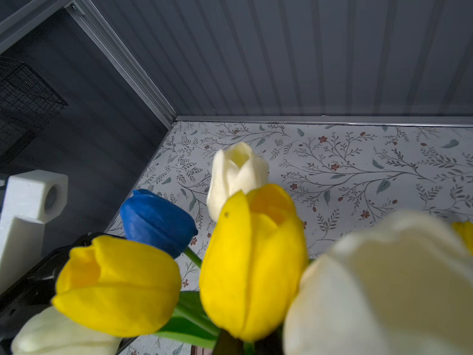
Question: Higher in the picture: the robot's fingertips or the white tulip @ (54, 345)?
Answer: the robot's fingertips

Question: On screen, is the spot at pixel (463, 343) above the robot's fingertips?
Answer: no

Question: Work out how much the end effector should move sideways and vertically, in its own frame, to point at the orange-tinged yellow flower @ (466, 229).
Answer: right: 27.6 centimetres / down: 8.3 centimetres

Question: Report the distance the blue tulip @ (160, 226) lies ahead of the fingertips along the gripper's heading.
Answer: 3.0 centimetres

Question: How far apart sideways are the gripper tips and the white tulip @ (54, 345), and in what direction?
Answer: left: 9.1 centimetres

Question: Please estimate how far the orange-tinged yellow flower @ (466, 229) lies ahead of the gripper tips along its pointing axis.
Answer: 15.6 centimetres

